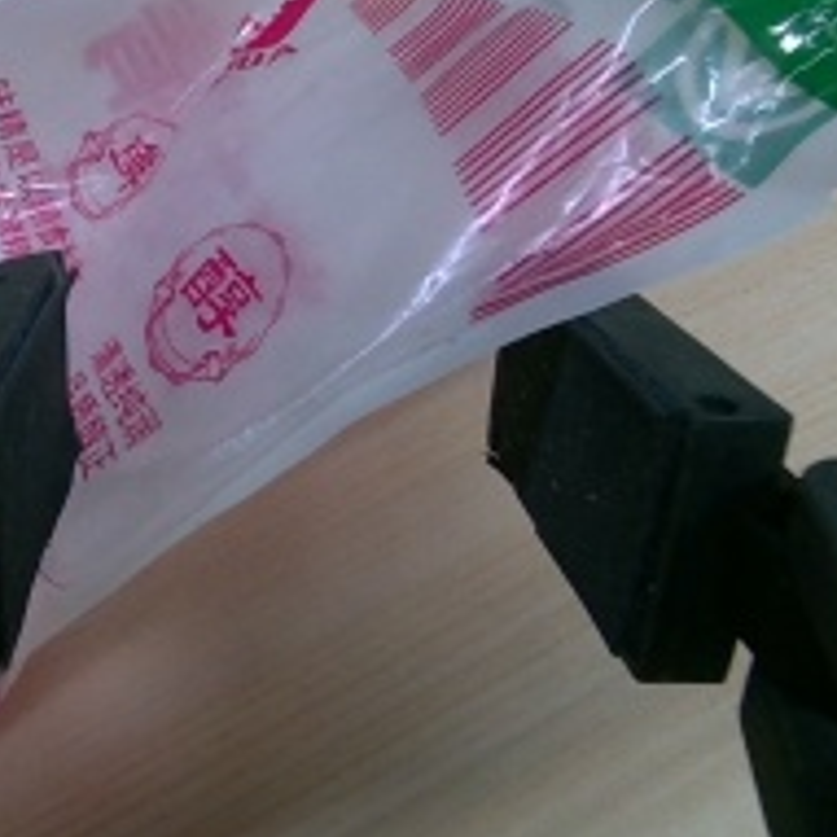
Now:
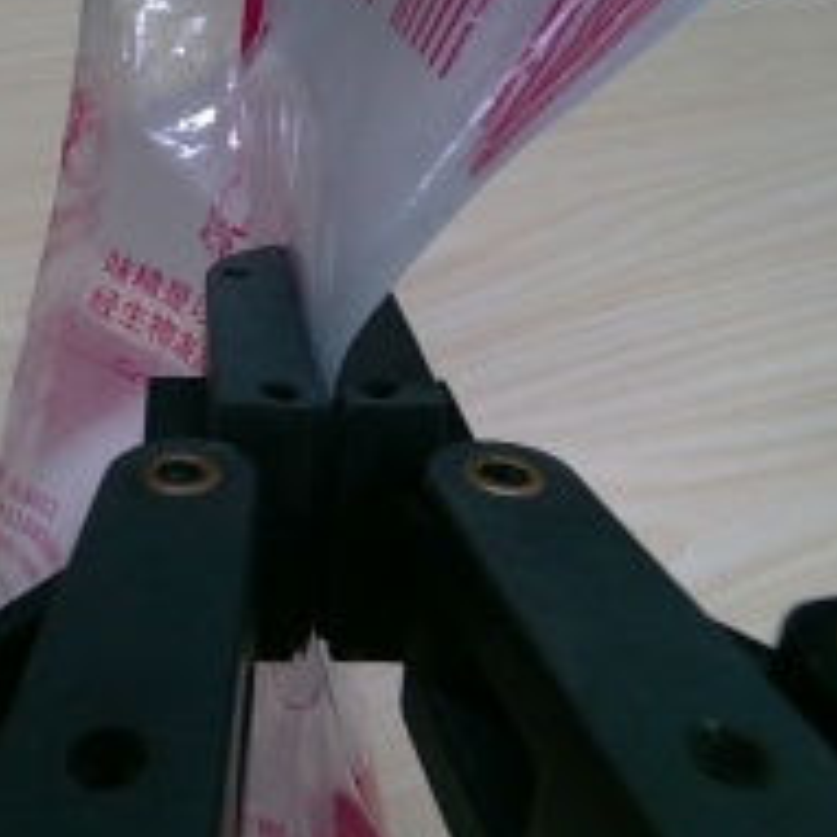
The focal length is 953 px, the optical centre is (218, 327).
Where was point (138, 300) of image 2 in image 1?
moved
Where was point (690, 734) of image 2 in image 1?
on the gripper
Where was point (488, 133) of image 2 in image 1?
moved
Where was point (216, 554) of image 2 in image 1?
on the gripper
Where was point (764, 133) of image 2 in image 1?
out of view
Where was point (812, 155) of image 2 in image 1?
out of view
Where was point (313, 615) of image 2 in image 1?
on the gripper
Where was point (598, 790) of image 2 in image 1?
on the gripper
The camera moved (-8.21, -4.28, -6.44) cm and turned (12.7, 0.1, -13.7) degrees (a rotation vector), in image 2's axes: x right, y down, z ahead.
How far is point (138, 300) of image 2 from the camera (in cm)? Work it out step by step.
Match in image 1: it moved, so can't triangulate
Depth by eye ≈ 13.7 cm
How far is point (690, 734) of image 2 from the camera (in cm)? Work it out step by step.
Match in image 1: it moves with the camera, so can't triangulate
Depth by eye ≈ 5.0 cm
